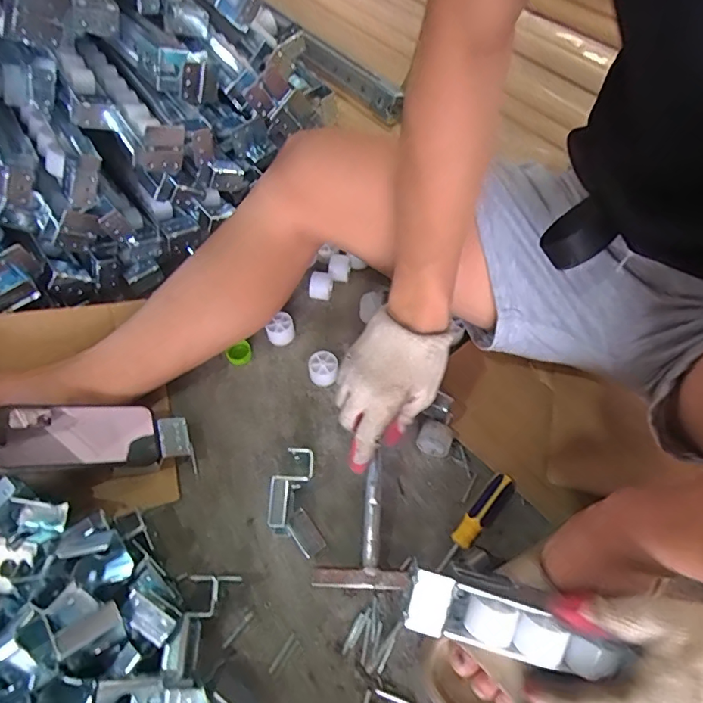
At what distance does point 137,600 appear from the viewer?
393 mm

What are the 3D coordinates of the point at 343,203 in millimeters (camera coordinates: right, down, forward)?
(-10, -159, 532)

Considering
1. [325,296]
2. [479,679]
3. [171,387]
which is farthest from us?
[325,296]

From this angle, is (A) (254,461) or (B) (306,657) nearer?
(B) (306,657)

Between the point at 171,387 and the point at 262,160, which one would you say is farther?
the point at 262,160

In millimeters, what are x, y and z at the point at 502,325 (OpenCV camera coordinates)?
(149, -26, 495)

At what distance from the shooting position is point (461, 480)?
0.520m

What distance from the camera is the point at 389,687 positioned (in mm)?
422

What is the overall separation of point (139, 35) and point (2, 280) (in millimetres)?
344

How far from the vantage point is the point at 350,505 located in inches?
20.00

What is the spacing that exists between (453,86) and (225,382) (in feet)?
1.268

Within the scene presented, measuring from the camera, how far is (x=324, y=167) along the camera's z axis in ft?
1.717

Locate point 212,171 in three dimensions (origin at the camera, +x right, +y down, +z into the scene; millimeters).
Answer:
(-170, -219, 591)

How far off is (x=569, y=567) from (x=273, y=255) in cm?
41.1

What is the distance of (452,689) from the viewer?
0.405 m

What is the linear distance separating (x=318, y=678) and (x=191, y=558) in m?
0.165

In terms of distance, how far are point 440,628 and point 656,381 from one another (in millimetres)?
273

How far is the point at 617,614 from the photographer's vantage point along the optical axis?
330 millimetres

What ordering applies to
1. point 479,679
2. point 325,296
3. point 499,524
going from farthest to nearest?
1. point 325,296
2. point 499,524
3. point 479,679

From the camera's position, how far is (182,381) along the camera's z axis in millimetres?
574

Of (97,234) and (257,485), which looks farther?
(97,234)

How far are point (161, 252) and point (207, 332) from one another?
0.529 ft

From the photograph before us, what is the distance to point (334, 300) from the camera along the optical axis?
0.652 m
